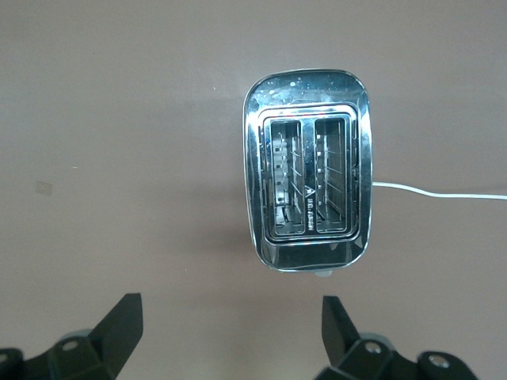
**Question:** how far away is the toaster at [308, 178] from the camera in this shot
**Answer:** 37.5 cm.

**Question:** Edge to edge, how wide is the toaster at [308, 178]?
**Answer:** 15.5 cm.

